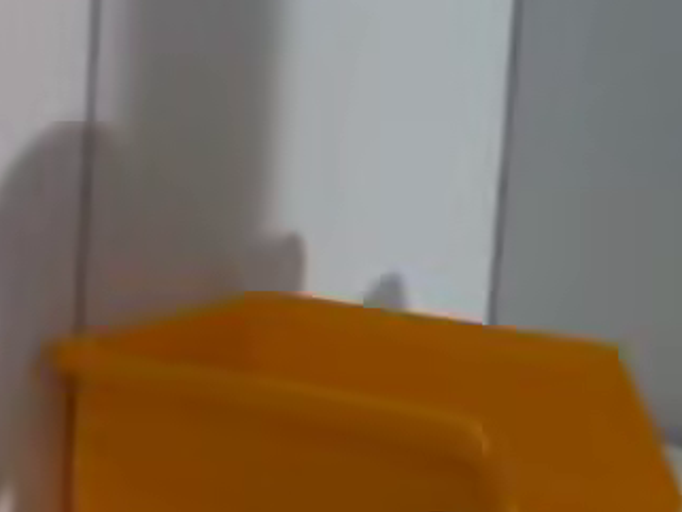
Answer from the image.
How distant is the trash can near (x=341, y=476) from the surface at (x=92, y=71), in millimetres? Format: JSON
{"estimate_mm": 189}
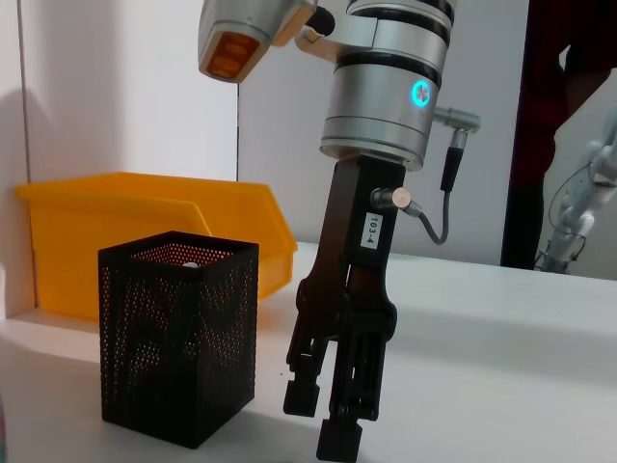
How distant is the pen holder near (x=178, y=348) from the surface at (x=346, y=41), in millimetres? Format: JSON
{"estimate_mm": 190}
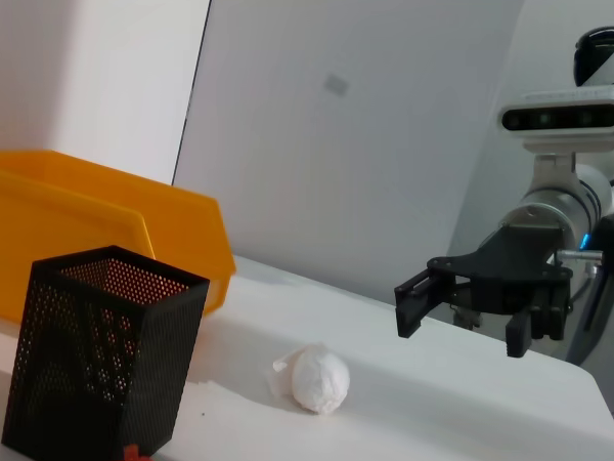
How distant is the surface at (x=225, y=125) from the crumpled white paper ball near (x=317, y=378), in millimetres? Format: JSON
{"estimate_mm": 506}
